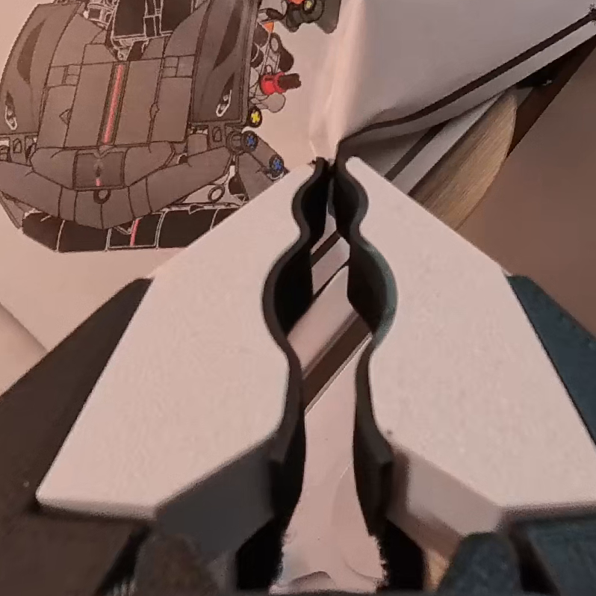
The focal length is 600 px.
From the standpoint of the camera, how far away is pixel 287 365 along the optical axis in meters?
0.081

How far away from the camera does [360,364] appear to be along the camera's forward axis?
0.082 m

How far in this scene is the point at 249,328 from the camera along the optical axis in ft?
0.286

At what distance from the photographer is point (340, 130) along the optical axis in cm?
13.3

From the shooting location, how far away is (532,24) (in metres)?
0.156

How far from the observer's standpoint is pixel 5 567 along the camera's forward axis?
0.209ft

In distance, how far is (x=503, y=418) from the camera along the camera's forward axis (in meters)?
0.073

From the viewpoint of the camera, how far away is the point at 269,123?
5.78 inches

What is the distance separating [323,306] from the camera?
15.7 centimetres
